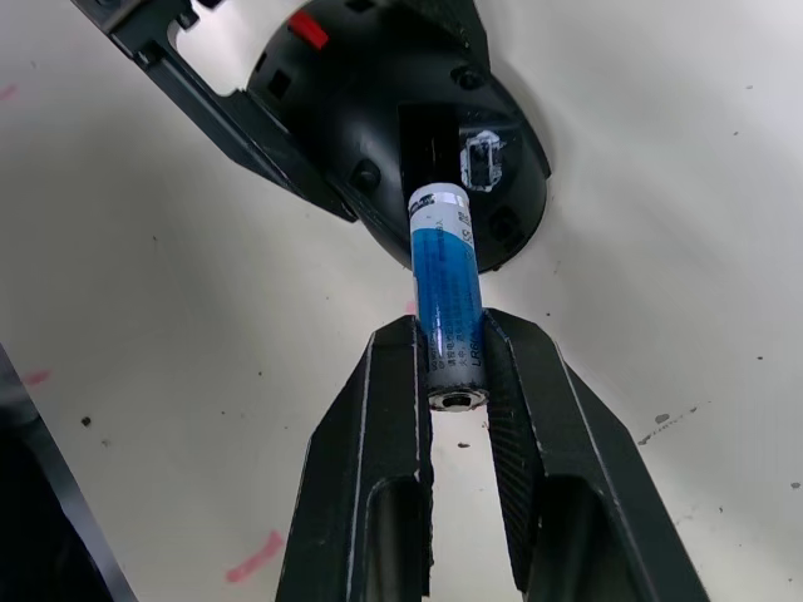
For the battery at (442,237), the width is 13 millimetres.
